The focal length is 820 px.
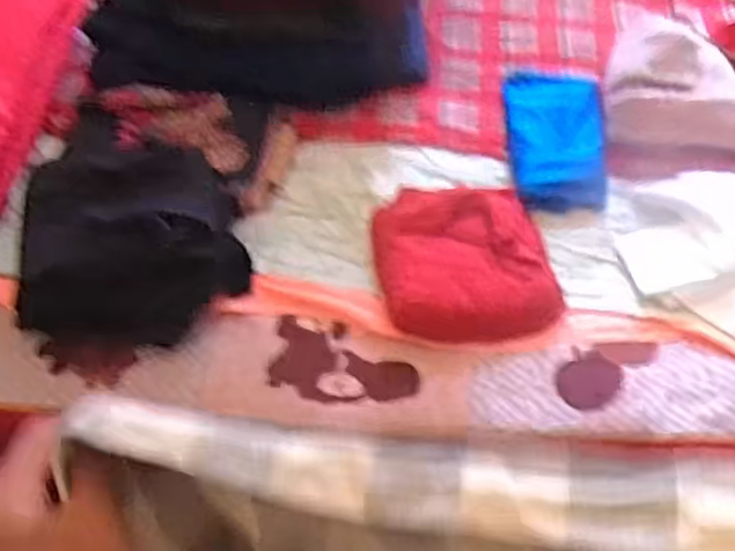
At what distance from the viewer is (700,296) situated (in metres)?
1.12

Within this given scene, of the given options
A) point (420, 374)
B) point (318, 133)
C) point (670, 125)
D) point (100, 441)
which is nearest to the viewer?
point (100, 441)

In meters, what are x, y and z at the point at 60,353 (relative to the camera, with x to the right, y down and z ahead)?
(-0.429, 0.109, 1.154)

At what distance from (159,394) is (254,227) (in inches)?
11.24

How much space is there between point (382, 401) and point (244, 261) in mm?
302

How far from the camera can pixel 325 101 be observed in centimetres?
143.8

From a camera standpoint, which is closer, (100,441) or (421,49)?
(100,441)

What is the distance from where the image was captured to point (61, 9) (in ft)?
5.03

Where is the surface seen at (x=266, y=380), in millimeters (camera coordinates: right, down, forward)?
(-138, 143, 1120)

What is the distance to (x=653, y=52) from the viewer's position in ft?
4.26

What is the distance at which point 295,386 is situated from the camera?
110.9cm

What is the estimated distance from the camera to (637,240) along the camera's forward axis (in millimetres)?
1202

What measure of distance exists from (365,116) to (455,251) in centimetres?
37.6

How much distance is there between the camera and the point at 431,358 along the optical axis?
1.10m

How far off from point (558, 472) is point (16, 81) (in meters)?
1.39

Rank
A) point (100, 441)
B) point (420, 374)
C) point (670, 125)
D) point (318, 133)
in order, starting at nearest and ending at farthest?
point (100, 441), point (420, 374), point (670, 125), point (318, 133)

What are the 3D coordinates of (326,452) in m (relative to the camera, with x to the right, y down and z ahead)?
(-0.017, 0.073, 0.339)

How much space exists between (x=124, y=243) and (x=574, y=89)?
0.80 meters

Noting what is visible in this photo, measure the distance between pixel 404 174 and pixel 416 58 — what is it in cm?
27.0

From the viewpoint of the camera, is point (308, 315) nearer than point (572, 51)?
Yes

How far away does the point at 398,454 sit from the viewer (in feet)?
1.09

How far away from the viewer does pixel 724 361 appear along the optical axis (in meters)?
1.07

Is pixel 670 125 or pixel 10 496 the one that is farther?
pixel 670 125
